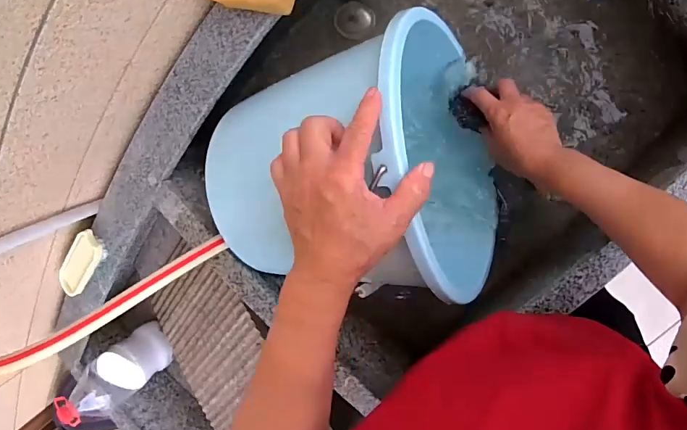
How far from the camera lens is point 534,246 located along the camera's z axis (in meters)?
0.620

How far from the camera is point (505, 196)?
0.563 meters

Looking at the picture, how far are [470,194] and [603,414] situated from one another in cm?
39.5

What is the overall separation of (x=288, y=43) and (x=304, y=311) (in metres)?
0.464

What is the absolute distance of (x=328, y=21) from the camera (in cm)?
64.3

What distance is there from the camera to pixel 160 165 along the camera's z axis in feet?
1.893

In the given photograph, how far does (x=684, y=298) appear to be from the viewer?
0.280 meters

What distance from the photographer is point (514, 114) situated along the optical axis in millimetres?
456

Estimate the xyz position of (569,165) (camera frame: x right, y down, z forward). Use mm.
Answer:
(215, -52, 389)

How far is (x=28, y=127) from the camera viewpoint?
40.1 cm

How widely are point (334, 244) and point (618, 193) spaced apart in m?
0.251

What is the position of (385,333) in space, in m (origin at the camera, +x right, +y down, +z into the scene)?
(0.066, 0.190, 0.702)

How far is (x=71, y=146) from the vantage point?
498 millimetres

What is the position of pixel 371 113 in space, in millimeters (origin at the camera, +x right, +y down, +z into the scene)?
(21, -79, 340)

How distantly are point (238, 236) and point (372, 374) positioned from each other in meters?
0.261

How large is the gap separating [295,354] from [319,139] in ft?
0.535

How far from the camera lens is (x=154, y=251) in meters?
0.826
